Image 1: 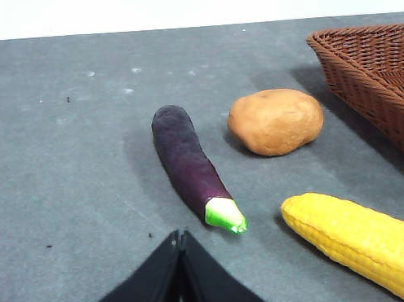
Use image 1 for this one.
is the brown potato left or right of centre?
right
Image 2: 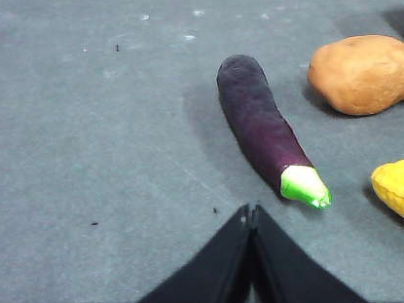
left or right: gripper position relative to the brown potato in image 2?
left
